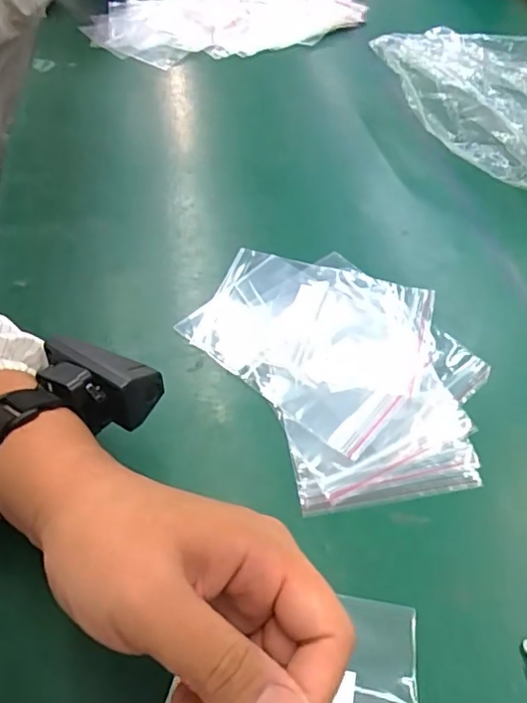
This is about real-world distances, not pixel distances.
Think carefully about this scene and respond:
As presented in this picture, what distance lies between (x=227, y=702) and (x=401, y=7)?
1128mm

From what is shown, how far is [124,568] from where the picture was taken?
0.688 ft

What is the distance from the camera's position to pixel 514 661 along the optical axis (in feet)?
0.99

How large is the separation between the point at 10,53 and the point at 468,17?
0.82m

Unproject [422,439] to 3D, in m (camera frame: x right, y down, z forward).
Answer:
(0.109, 0.059, 0.383)

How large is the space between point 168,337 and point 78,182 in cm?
23.9

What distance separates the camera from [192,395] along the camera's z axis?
1.340 ft

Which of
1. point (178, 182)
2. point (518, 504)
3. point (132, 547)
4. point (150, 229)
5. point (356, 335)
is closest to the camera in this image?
point (132, 547)

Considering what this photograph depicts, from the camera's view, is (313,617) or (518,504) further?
(518,504)

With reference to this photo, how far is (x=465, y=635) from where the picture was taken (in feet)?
1.02

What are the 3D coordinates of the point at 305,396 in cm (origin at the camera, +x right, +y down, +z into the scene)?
(3.1, 3.2, 40.6)

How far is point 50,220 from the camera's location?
52.6 centimetres

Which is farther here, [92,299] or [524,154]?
[524,154]

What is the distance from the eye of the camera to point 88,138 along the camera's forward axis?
0.63m

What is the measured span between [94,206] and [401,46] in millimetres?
413

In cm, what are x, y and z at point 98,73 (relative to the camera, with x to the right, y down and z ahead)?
(-22.1, -37.5, 73.9)

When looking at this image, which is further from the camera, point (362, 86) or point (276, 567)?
point (362, 86)

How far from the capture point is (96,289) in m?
0.47

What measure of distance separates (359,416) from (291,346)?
3.01 inches

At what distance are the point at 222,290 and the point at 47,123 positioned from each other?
13.42 inches

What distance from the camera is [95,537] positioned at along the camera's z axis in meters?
0.22

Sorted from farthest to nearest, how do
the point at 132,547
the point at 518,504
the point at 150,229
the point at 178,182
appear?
the point at 178,182 > the point at 150,229 > the point at 518,504 > the point at 132,547

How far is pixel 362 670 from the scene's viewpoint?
29.2 centimetres
